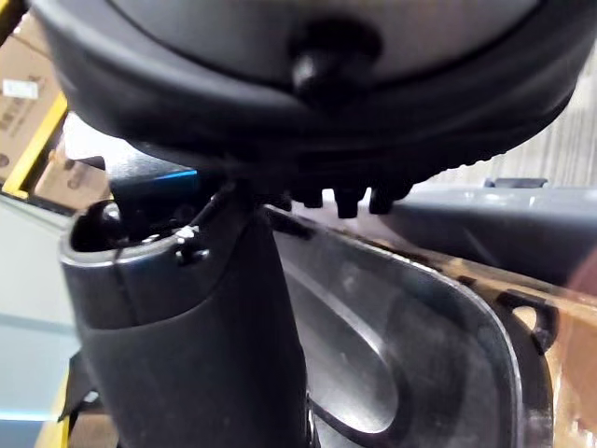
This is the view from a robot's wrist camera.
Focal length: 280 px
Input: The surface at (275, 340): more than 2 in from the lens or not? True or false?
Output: true
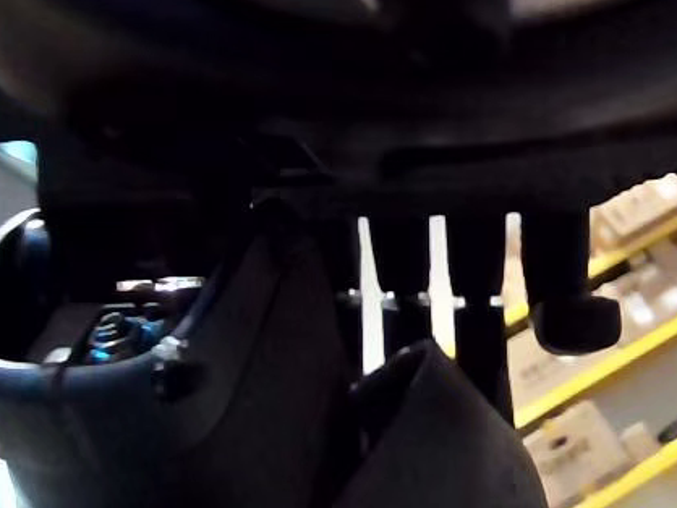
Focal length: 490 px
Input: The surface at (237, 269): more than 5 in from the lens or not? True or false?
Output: false
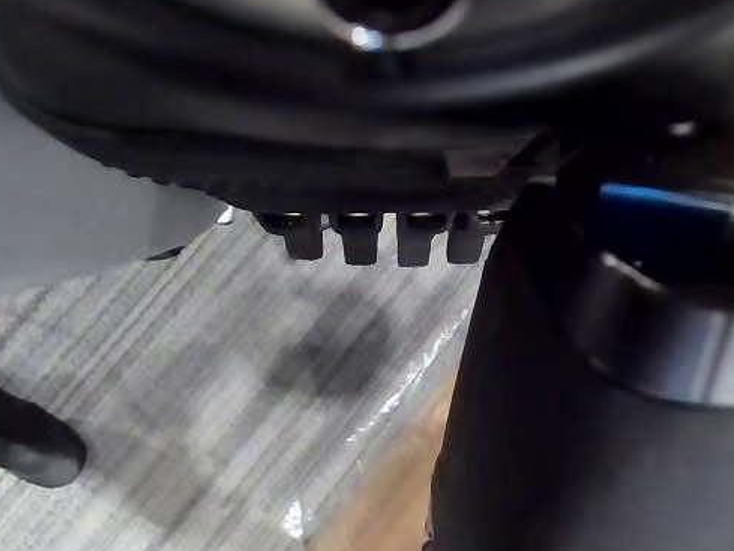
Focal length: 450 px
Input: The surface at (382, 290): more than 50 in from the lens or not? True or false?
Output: false
